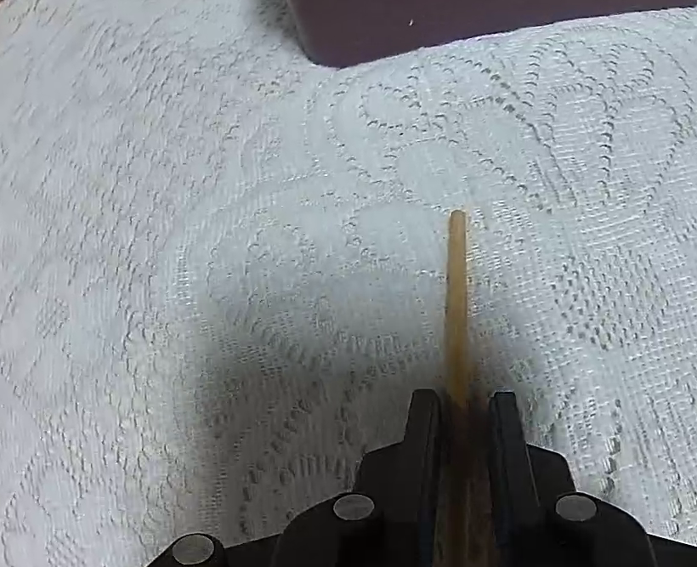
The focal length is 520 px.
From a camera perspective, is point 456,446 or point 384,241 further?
point 384,241

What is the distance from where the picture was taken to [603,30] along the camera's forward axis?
16.6 centimetres

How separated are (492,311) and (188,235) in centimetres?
9.7

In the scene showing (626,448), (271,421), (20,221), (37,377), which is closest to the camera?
(626,448)

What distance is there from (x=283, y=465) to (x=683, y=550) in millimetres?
95

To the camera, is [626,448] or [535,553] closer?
[535,553]

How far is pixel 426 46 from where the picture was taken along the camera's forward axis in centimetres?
17.5

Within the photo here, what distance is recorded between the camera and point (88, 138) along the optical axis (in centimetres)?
19.4

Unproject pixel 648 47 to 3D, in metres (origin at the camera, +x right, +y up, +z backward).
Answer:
(0.109, 0.091, -0.159)

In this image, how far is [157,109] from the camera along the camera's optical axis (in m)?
0.190

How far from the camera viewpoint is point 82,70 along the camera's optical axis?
217mm

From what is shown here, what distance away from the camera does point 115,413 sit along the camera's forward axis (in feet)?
0.472

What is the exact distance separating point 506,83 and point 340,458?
0.129m

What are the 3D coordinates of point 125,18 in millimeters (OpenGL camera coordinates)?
(-121, 131, -227)

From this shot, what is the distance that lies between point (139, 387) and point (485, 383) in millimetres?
99

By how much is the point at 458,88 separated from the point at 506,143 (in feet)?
0.093

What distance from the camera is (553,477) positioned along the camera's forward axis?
0.086 metres

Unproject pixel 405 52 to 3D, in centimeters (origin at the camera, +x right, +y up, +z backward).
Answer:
(1.8, 8.4, -17.7)

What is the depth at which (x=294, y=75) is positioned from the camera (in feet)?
0.597

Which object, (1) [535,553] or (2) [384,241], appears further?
(2) [384,241]

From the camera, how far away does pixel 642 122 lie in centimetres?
14.6

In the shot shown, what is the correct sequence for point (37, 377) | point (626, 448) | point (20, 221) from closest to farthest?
1. point (626, 448)
2. point (37, 377)
3. point (20, 221)

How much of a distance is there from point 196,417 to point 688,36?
222mm
